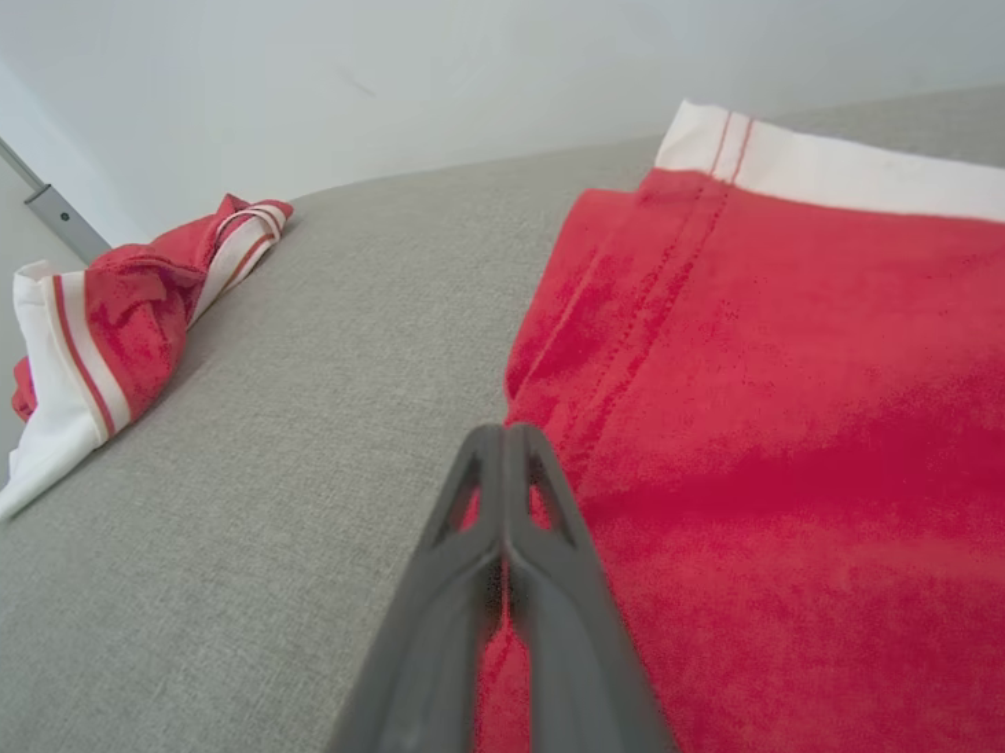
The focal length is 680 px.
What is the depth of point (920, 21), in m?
0.374
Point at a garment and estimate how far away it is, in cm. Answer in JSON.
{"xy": [105, 318], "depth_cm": 31.2}
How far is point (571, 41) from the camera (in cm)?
47.9
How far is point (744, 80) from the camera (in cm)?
44.4
